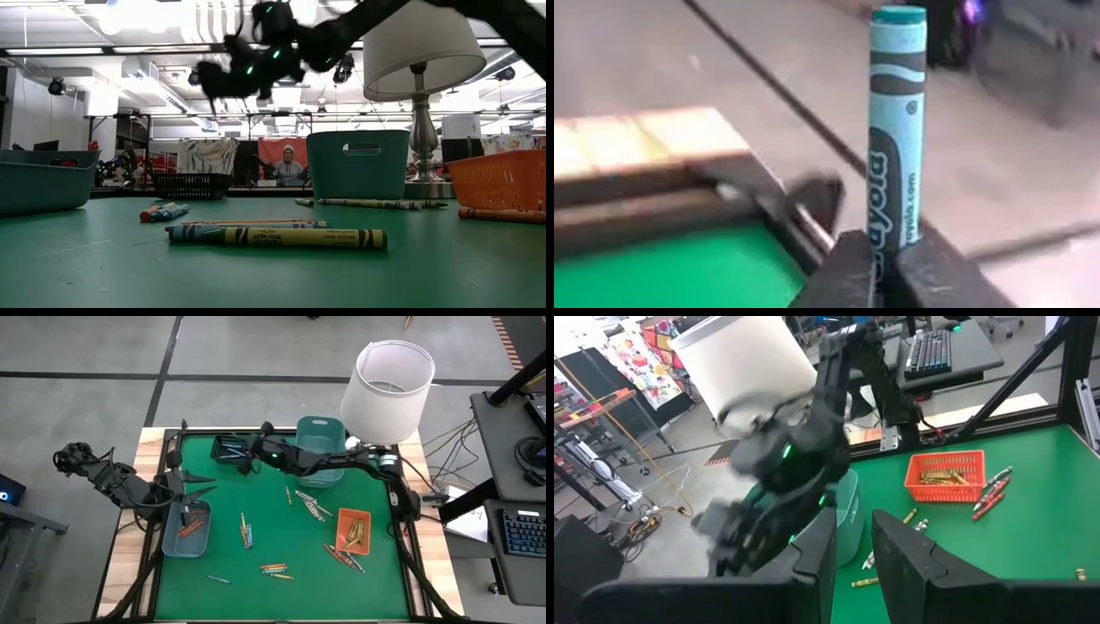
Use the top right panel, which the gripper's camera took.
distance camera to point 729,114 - 2.51 metres
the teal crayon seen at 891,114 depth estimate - 0.10 metres
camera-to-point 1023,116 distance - 3.21 metres
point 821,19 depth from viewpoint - 3.86 metres
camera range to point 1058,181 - 2.61 metres
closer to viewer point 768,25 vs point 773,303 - point 773,303
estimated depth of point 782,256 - 0.45 metres
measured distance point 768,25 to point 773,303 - 3.31 metres
